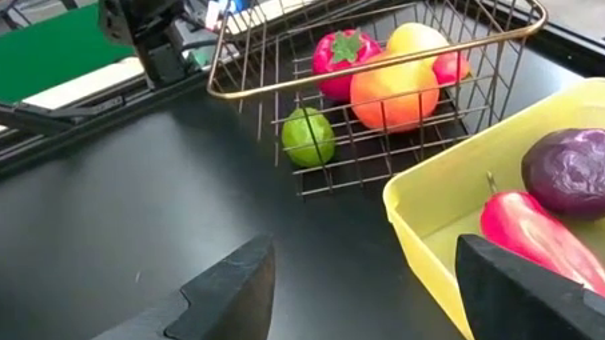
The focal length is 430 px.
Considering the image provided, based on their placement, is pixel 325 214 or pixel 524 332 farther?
pixel 325 214

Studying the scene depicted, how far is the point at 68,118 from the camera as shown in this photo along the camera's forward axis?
0.521 meters

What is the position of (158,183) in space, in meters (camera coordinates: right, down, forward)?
(-0.140, 0.013, 0.436)

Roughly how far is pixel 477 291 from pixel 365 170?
28.6cm

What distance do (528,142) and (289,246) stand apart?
19.1 centimetres

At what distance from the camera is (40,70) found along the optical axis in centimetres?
136.5

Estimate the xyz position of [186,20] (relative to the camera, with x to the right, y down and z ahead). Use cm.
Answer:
(-13.9, -18.0, 54.2)

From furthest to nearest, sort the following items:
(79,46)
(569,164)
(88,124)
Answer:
(79,46)
(88,124)
(569,164)

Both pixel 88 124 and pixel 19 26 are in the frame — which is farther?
pixel 19 26

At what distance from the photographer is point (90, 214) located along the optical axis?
42.8cm

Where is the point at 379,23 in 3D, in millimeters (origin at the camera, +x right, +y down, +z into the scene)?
(102, -192, 568)

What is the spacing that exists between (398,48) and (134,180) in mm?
290

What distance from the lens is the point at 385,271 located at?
299 mm

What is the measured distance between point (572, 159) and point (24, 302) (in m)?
0.423

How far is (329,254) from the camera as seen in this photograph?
32.2cm

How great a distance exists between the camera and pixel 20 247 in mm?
419

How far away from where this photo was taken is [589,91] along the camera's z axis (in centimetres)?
28.9

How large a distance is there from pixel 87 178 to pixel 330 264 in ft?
0.975

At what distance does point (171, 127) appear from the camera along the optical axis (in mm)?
504

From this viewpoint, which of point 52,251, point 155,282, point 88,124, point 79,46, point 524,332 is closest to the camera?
point 524,332

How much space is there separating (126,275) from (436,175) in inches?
10.06

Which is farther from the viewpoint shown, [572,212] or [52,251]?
[52,251]

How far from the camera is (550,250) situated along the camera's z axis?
0.242m
